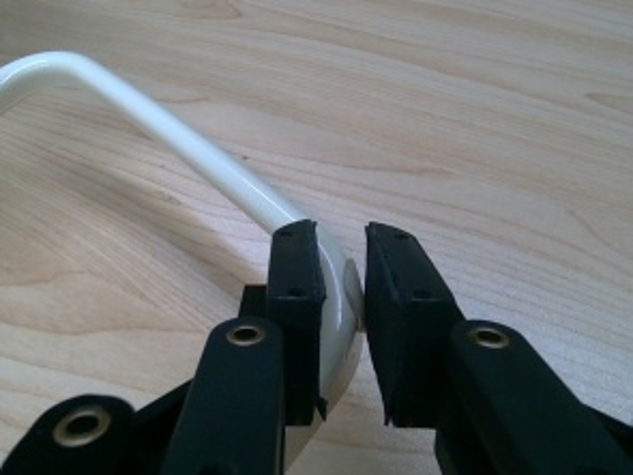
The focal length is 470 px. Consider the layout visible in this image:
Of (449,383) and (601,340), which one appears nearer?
(449,383)

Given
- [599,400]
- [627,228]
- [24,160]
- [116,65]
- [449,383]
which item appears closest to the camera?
[449,383]

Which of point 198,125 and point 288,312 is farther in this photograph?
point 198,125

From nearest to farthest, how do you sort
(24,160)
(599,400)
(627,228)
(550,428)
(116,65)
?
1. (550,428)
2. (599,400)
3. (627,228)
4. (24,160)
5. (116,65)

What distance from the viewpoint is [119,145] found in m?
0.203

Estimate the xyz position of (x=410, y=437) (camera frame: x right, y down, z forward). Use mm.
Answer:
(27, 57, 135)

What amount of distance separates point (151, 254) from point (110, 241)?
0.019 metres

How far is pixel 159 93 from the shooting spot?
219 millimetres

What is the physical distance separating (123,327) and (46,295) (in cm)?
3.5

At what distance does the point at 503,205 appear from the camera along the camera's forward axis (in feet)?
0.568

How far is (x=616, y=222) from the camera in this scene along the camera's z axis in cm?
16.6

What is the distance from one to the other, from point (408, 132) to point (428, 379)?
13.5 cm

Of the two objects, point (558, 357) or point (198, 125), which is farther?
point (198, 125)

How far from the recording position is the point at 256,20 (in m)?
0.243

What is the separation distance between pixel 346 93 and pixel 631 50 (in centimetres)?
12.8

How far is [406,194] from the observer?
0.179 meters

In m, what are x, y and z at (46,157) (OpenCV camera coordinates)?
(-0.121, -0.036, 0.203)

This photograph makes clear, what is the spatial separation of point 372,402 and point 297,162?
9.8 cm

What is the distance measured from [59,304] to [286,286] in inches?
4.88

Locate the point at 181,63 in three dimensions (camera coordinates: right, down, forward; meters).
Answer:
(-0.068, -0.087, 0.229)

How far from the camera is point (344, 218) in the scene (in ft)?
0.575

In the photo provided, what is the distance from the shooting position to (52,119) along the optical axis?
0.215 meters

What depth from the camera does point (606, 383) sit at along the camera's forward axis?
140 millimetres
